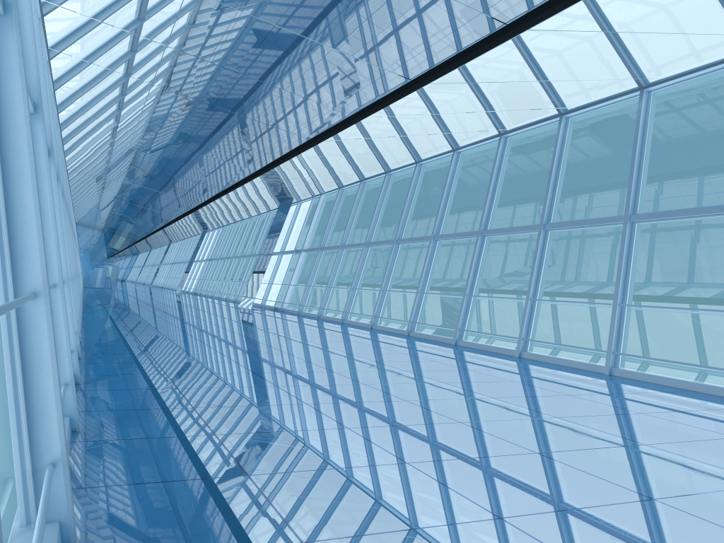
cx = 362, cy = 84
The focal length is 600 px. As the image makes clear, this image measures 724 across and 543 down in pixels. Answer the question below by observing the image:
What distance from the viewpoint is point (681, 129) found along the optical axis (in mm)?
52971

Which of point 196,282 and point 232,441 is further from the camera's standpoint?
point 196,282

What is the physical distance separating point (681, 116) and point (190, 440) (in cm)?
5754

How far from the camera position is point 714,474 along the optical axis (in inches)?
150

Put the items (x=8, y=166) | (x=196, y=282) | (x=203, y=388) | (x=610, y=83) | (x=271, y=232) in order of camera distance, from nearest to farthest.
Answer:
1. (x=8, y=166)
2. (x=203, y=388)
3. (x=610, y=83)
4. (x=271, y=232)
5. (x=196, y=282)

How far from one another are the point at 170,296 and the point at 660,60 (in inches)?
1212

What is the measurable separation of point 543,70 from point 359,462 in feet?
17.9

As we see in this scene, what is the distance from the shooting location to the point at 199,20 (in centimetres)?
746

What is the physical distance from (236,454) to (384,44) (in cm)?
435

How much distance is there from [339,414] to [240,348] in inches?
200

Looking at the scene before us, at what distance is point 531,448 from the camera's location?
4.22 meters

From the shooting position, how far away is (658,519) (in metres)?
2.98

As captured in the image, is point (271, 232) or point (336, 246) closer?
point (336, 246)

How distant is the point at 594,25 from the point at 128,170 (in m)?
15.9

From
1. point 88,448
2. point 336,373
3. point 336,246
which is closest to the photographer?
point 88,448

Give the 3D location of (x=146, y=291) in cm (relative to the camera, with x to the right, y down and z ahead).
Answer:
(-1452, 1394, 4038)

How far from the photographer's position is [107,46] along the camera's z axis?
9034mm

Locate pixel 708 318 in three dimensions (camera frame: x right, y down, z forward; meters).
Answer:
(27.73, 18.71, 47.96)

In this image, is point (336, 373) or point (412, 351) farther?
point (412, 351)

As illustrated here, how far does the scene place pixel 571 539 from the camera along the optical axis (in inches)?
106

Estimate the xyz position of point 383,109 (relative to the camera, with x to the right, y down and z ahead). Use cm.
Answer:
(33, 38, 906)

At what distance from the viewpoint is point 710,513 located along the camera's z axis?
3.09 meters

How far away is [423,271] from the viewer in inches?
560
